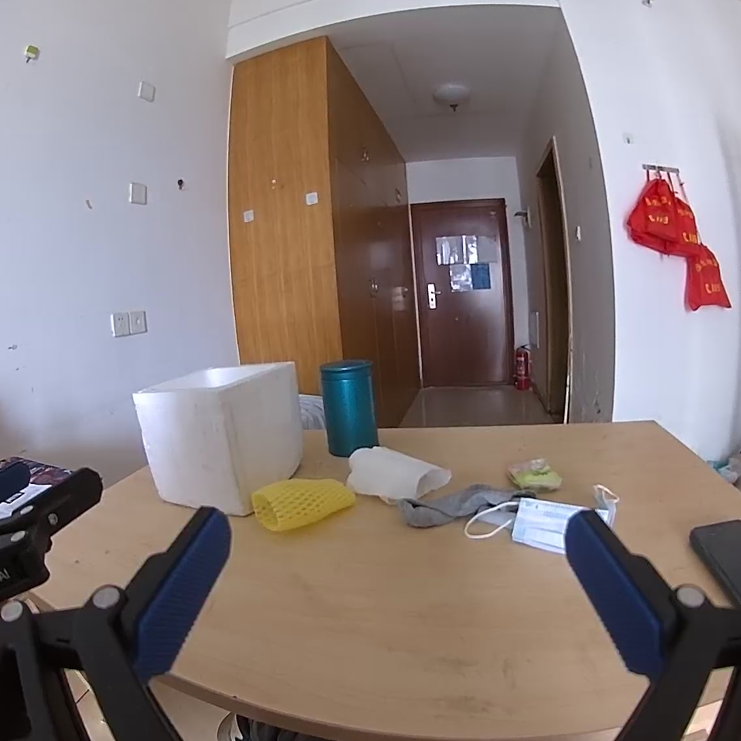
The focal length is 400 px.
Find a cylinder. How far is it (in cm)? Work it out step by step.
Position in the image: (347, 391)
Edges: (324, 410), (373, 406)
Size in the image = sqrt((373 - 324)^2 + (410 - 406)^2) = 49 px
Real size: about 7.9 cm
Depth = focal length * real size / size in the image = 400 * 7.9 / 49 = 64.5 cm
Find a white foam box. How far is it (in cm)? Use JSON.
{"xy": [224, 430], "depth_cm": 42.3}
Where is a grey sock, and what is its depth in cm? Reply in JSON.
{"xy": [478, 498], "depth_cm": 42.4}
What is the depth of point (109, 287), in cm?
113.2
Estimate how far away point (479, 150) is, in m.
3.54
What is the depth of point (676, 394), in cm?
154.9
